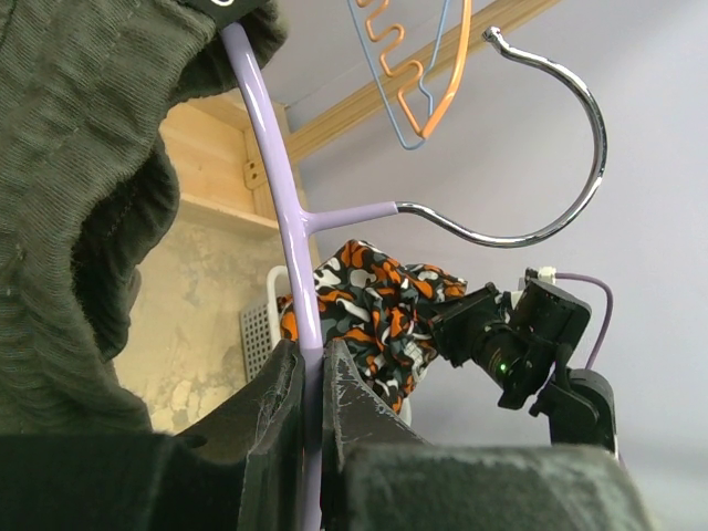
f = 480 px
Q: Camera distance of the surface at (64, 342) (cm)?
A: 11.0 cm.
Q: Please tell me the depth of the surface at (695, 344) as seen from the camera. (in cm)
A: The depth is 73.7 cm.
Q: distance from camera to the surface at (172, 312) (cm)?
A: Around 63.7 cm.
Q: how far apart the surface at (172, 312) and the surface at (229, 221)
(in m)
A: Close to 0.180 m.
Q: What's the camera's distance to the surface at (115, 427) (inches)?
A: That's 5.6 in.
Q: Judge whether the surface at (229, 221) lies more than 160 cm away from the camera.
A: no
